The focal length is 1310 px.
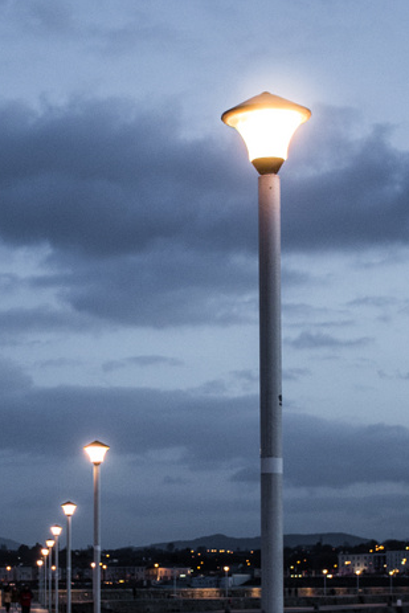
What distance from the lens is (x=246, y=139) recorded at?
8.32 m

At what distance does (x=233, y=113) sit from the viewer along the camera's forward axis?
27.2ft

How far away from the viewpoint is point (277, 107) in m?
8.24

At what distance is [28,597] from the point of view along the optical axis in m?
48.7

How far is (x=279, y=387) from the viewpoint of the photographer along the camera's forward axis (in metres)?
8.01

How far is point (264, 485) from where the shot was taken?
7935mm
